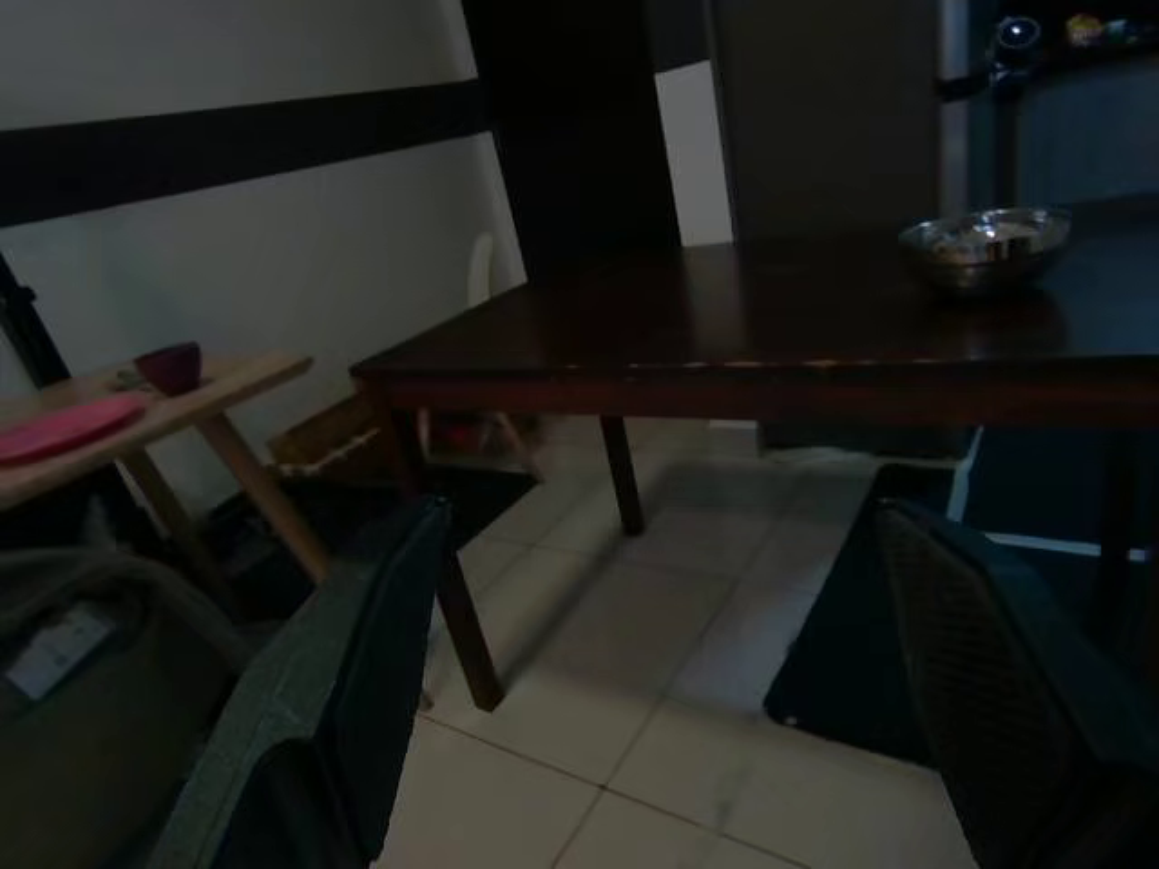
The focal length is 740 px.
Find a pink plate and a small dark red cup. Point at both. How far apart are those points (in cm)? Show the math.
Pink plate: pixel (64, 429), depth ≈ 96.4 cm
Small dark red cup: pixel (169, 368), depth ≈ 100.5 cm
Gap across the image ≈ 14.3 cm
Depth gap = 100.5 − 96.4 = 4.1 cm
Straight-line distance = √(gap across the image² + depth gap²) = √(14.3² + 4.1²) = 14.9 cm
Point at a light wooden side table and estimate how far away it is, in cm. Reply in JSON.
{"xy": [238, 384], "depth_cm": 101.0}
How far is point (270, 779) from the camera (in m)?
0.065
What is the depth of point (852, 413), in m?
0.664
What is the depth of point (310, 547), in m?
1.123
